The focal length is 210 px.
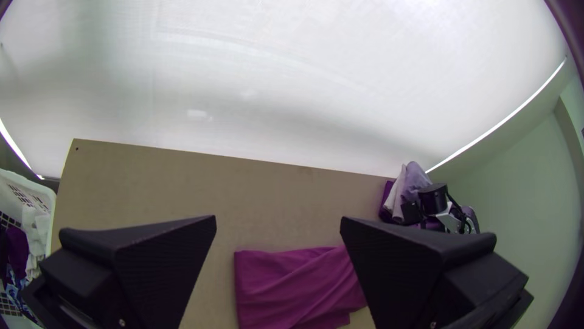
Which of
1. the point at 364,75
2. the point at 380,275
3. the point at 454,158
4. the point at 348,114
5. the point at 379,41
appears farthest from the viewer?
the point at 454,158

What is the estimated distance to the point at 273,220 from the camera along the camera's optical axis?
0.446 meters

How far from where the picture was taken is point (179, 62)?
0.962ft

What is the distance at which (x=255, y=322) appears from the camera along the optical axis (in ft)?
1.044

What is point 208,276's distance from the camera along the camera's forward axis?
1.105 feet

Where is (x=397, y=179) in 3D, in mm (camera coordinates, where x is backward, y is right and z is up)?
(-602, 390, -35)

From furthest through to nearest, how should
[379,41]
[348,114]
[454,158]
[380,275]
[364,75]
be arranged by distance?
1. [454,158]
2. [348,114]
3. [364,75]
4. [379,41]
5. [380,275]

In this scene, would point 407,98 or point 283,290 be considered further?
point 407,98

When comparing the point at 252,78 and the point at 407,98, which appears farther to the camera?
the point at 407,98

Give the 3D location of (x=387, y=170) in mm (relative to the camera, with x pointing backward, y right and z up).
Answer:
(-760, 442, -7)

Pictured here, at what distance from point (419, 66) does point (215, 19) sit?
41.7 cm

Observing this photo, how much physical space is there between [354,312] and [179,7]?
0.710 metres

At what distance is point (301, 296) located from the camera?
351mm

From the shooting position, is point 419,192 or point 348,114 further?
point 348,114

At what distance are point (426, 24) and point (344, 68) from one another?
20.3cm

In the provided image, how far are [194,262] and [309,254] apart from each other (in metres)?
0.386

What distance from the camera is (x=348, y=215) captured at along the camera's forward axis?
54.1 centimetres

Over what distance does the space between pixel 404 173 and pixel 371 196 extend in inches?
5.10

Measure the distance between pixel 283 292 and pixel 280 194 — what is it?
221 millimetres

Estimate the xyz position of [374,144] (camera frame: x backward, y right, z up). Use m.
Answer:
(-0.617, 0.309, 0.078)

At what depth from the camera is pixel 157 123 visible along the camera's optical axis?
40.9 cm

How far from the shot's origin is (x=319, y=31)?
0.925 ft

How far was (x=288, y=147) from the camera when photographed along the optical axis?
1.858 feet
